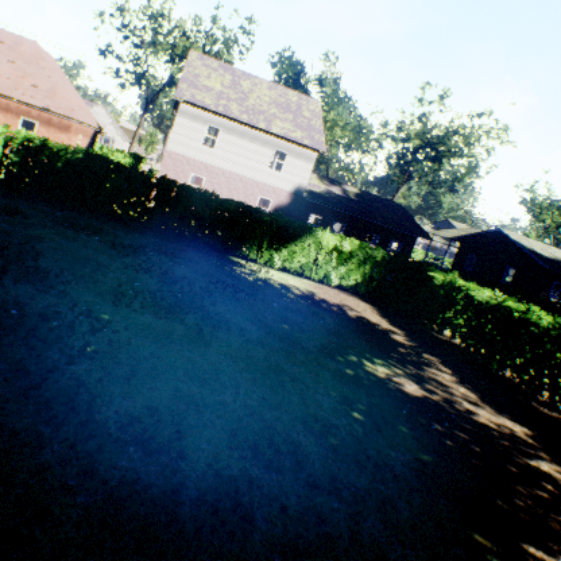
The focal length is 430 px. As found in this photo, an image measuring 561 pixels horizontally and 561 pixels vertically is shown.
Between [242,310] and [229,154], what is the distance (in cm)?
2041

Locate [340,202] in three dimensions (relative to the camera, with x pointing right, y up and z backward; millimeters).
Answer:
(4355, 5868, -31832)

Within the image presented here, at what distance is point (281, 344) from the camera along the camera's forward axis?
377 inches

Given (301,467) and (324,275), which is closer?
(301,467)

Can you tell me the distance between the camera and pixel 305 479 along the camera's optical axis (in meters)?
5.37

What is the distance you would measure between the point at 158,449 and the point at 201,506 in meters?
0.83

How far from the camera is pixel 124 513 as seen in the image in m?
3.93

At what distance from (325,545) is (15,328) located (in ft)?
15.8

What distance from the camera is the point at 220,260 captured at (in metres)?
16.1

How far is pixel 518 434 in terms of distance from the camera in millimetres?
9479

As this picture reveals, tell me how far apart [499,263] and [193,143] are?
30.7 metres

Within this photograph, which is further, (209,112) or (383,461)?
(209,112)

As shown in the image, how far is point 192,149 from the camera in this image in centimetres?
2808

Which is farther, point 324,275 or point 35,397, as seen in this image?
point 324,275

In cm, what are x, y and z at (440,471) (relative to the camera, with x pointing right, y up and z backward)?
(228, -271, -678)

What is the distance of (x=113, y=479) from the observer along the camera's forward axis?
4235 mm

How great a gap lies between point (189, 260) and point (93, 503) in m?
10.8

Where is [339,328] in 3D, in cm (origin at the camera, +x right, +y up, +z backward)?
(162, -129, -1265)

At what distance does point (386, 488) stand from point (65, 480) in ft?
12.5

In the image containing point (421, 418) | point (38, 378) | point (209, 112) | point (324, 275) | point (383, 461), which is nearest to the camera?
point (38, 378)

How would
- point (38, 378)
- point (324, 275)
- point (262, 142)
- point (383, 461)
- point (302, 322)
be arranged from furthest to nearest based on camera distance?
point (262, 142)
point (324, 275)
point (302, 322)
point (383, 461)
point (38, 378)

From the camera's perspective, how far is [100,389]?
5.52m

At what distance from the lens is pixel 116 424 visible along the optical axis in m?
5.00
